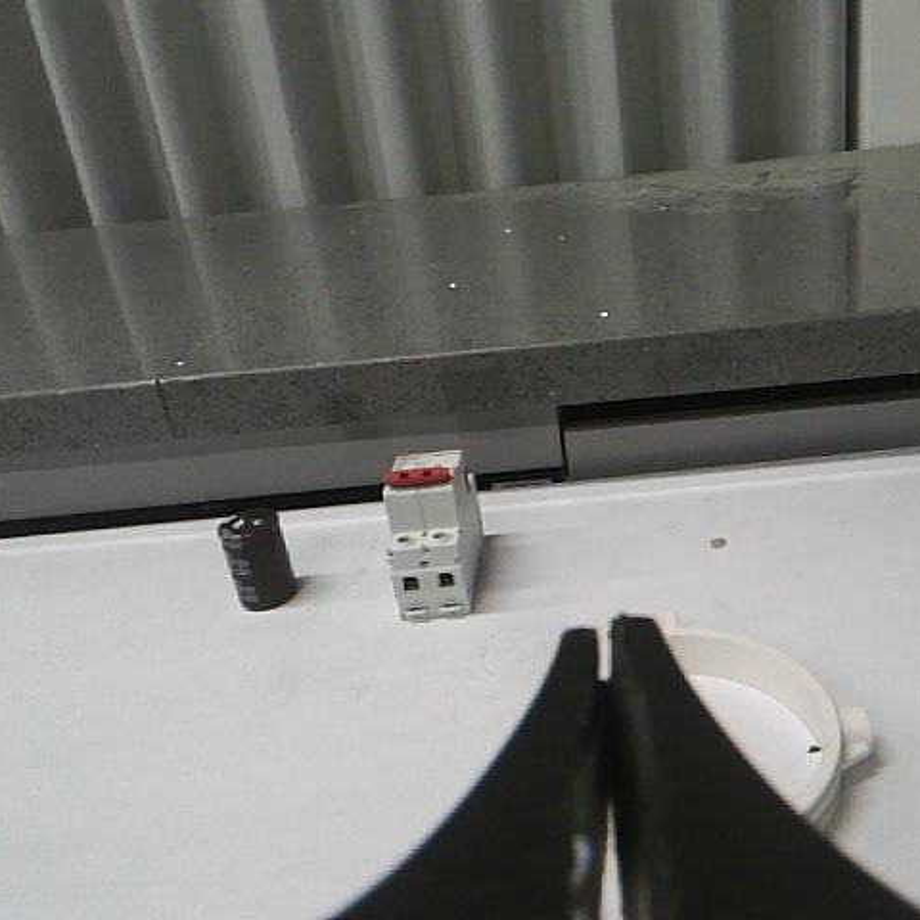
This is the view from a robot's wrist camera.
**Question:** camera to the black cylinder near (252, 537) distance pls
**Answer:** Approximately 485 mm

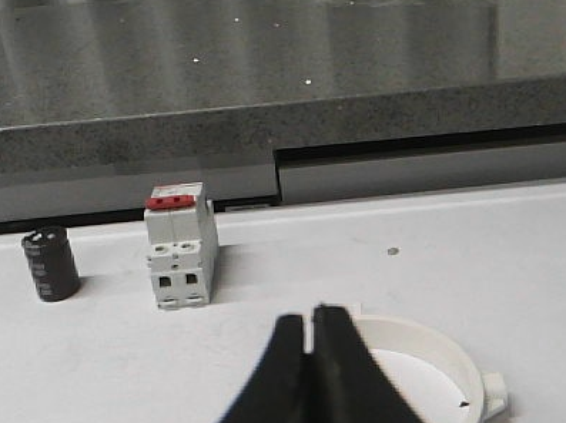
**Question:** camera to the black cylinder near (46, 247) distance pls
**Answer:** Approximately 484 mm

